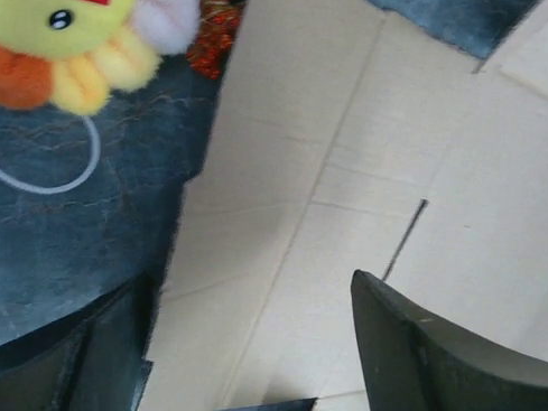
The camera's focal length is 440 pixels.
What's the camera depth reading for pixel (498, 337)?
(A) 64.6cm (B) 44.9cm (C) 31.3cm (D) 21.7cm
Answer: (C)
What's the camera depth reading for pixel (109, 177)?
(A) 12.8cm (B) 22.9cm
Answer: (A)
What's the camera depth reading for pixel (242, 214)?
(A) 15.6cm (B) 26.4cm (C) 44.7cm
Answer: (A)
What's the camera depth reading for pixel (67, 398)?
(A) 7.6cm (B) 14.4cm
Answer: (A)
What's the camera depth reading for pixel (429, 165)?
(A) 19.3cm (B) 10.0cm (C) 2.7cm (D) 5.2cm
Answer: (A)
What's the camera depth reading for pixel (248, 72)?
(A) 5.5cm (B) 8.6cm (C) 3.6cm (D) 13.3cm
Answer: (D)
